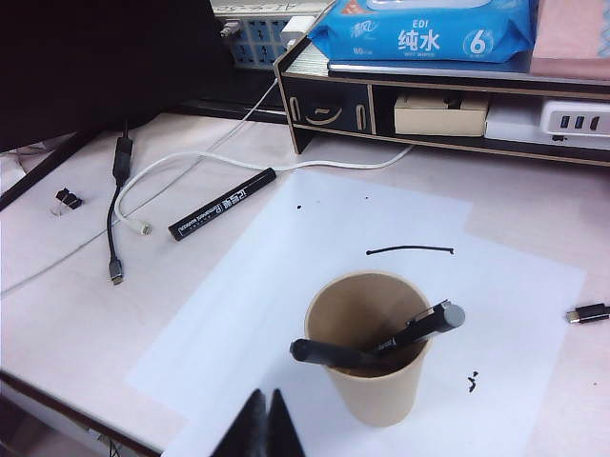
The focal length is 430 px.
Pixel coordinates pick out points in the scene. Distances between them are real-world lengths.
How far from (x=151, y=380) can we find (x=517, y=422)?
10.97 inches

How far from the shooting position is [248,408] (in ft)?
0.28

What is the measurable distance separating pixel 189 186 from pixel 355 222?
0.23m

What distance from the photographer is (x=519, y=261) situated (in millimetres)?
379

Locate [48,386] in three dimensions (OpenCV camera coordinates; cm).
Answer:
(-22.6, 13.7, 37.5)

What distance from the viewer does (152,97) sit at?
588 mm

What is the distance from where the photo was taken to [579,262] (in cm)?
36.8

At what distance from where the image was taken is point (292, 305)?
0.39 metres

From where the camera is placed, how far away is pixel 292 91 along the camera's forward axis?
1.589ft

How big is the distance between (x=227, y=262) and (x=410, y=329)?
0.24 metres

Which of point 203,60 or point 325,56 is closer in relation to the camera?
point 325,56

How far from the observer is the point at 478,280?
0.37m

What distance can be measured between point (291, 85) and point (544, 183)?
28.4 cm

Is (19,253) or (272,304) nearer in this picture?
(272,304)

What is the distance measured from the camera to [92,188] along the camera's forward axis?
22.89 inches

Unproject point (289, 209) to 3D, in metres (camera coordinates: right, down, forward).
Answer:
(-0.024, -0.019, 0.480)

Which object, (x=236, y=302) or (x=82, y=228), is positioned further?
(x=82, y=228)
